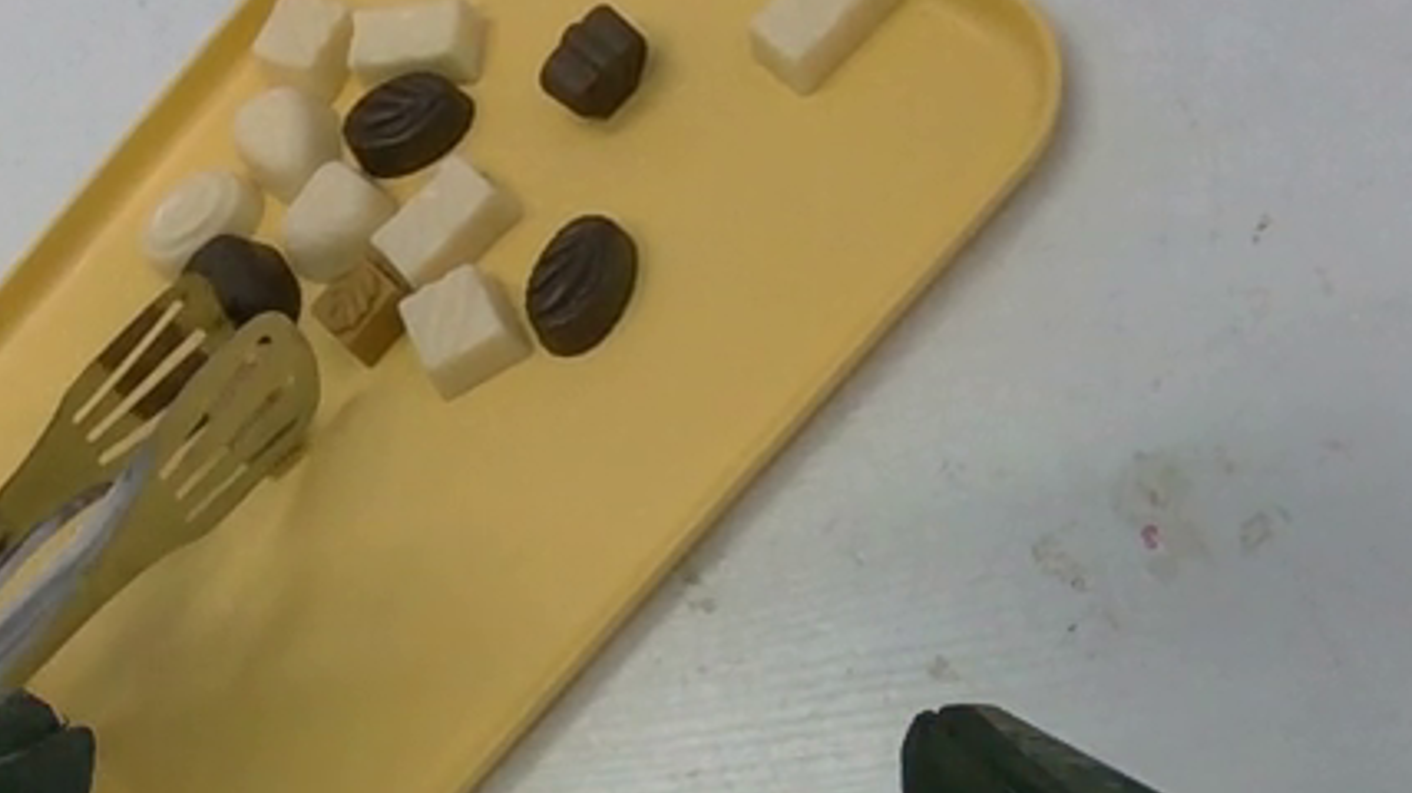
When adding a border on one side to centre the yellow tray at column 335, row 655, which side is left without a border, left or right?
Right
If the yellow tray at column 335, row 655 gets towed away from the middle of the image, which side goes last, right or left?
Right
